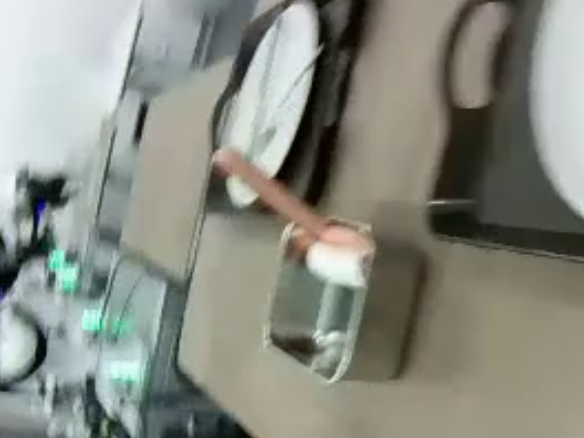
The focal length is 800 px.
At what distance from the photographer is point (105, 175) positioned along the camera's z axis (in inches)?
180.79

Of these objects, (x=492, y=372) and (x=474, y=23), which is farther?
(x=474, y=23)

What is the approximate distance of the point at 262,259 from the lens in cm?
97.4

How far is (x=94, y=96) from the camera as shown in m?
4.939

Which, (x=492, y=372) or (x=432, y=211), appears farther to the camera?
(x=432, y=211)

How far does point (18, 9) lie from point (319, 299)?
14.801 ft

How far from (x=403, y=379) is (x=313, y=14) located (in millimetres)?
524

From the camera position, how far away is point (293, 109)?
971mm

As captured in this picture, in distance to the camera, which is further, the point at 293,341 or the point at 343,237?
the point at 293,341

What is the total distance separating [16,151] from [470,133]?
4.561m

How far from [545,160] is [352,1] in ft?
1.460

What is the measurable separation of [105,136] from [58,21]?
84.3 centimetres

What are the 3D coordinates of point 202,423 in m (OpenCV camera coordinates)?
(-0.260, 0.573, 2.207)

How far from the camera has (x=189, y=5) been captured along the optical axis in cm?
544.9

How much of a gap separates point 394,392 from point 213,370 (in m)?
0.485

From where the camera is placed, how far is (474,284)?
0.557m

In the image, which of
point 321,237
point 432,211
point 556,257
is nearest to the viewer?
point 556,257

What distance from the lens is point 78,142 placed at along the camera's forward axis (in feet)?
16.089

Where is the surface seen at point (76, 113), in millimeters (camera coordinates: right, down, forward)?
(-1358, -666, 4891)

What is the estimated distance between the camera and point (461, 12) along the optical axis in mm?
605

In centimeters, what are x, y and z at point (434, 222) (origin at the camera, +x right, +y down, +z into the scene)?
(10.5, 0.2, 58.3)

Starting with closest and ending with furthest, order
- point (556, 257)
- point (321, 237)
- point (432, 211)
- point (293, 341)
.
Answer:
point (556, 257), point (432, 211), point (321, 237), point (293, 341)

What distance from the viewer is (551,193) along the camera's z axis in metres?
0.488
